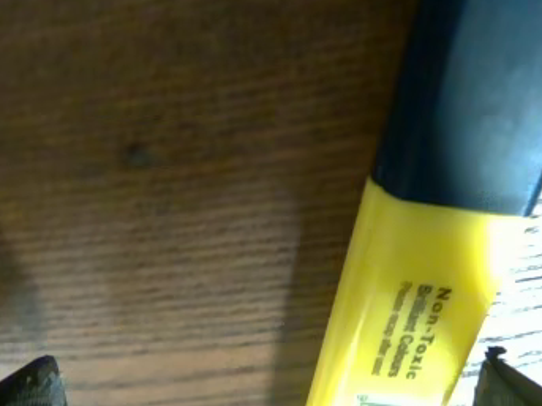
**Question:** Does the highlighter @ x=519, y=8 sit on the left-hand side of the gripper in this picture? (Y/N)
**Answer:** N

